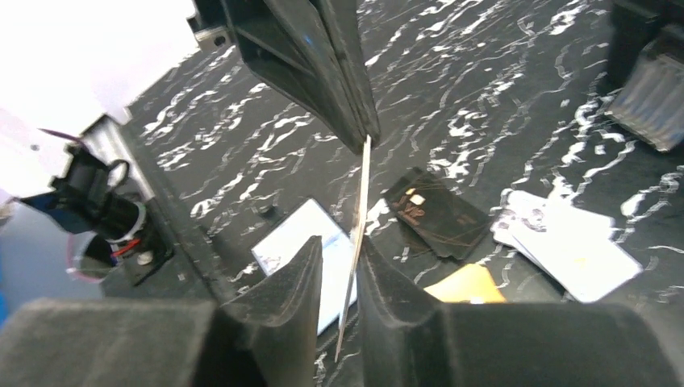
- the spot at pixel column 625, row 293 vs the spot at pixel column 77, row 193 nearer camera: the spot at pixel column 625, row 293
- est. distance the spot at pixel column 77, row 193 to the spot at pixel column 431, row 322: 19.3 inches
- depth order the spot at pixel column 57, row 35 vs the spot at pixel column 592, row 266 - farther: the spot at pixel column 57, row 35
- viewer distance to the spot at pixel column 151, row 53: 27.0 inches
